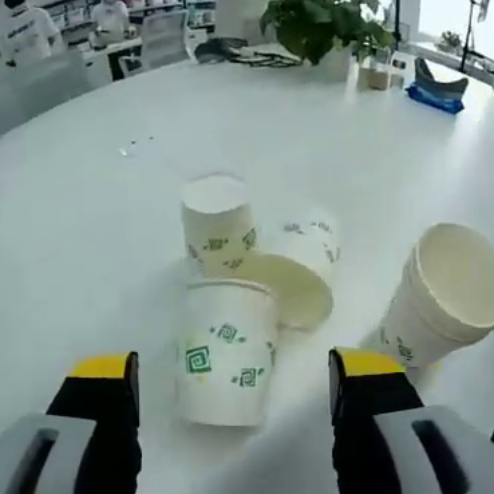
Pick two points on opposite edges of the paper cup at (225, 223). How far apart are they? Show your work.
True size ≈ 5.2 cm
Opposite edges: (185, 233), (252, 218)
Size in the image = √((252 - 185)² + (233 - 218)²) = 69 px
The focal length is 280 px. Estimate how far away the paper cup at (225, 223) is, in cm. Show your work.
Distance from the camera = focal length · true size / size in the image = 280 · 5.2 / 69 = 21.1 cm
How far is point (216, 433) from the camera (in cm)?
15.4
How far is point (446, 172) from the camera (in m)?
0.354
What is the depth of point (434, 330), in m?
0.112
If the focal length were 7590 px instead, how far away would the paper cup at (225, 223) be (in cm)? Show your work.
Distance from the camera = focal length · true size / size in the image = 7590 · 5.2 / 69 = 572.0 cm
